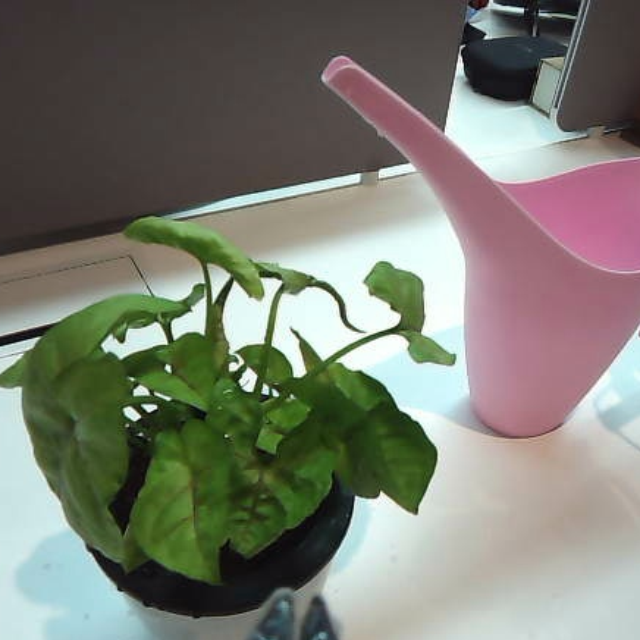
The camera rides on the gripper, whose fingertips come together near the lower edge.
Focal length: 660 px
The plant: left or right of the hand?
(1) left (2) right
(1) left
How much more must the gripper move forward for its fingers to be level with the plant?
(1) 14.5 cm (2) 9.4 cm
(1) 14.5 cm
